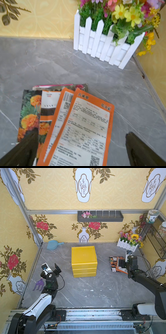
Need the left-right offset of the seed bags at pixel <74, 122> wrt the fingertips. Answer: 0.5 inches left
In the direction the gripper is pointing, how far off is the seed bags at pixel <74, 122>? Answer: 3.5 inches
